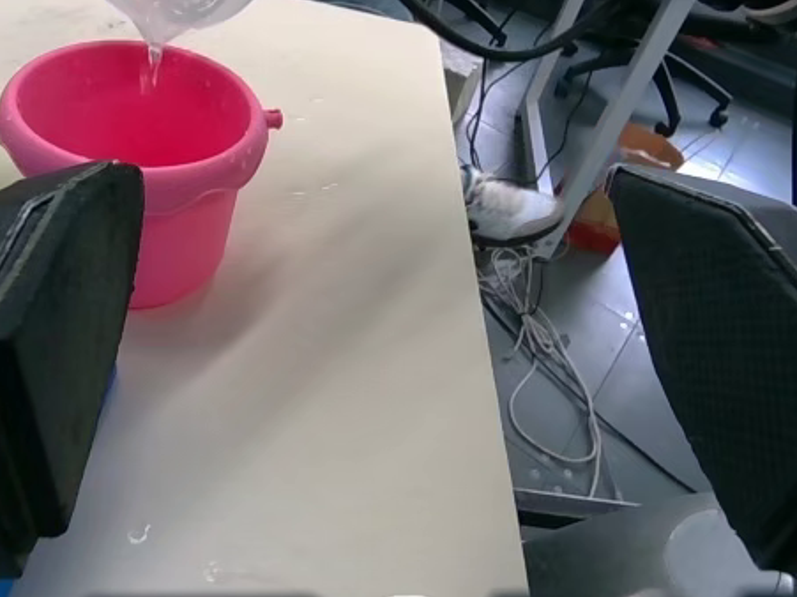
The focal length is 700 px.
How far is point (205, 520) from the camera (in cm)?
25.5
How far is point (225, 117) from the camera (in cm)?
32.2
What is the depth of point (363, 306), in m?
0.36
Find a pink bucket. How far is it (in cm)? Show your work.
Position in the image: (73, 108)
Endpoints: (62, 48), (226, 233)
Size in pixels = √((226 - 62)² + (233 - 48)²) = 247 px
Actual size ≈ 10.9 cm
Depth = focal length × actual size / size in pixels = 700 × 10.9 / 247 = 30.9 cm
